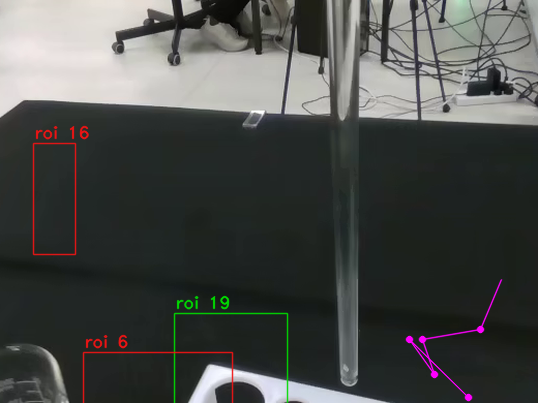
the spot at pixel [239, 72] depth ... 2.99 m
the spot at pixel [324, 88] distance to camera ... 2.77 m
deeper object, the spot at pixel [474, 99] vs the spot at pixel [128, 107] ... the spot at pixel [474, 99]
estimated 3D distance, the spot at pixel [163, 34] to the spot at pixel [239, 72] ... 0.75 m
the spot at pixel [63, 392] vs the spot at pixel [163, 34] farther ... the spot at pixel [163, 34]
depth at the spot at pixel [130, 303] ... 0.52 m
